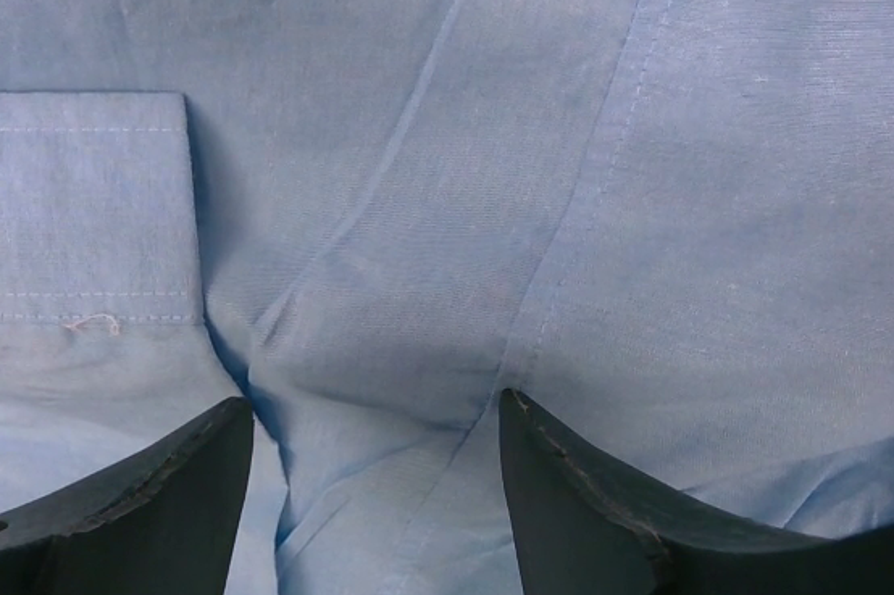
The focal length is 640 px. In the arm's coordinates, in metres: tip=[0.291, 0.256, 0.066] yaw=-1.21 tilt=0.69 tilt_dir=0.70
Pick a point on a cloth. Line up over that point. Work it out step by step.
Cloth: pixel (394, 258)
Going straight down, the gripper lands at: (393, 388)
Gap right in the image ≈ 0.002 m
Gap up in the image ≈ 0.033 m
Image right, in the arm's axes = (cos(yaw), sin(yaw)) = (cos(-1.21), sin(-1.21)) = (0.353, -0.936)
Image up, in the arm's axes = (-sin(yaw), cos(yaw)) = (0.936, 0.353)
Move = gap right × image right + gap up × image up = 0.002 × (0.353, -0.936) + 0.033 × (0.936, 0.353) = (0.032, 0.010) m
New position = tip + move = (0.291, 0.256) + (0.032, 0.010) = (0.323, 0.266) m
Distance to move = √(0.032² + 0.010²) = 0.034 m
Lined up before the move (within 0.02 m)? 0.034 ≥ 0.02, so no
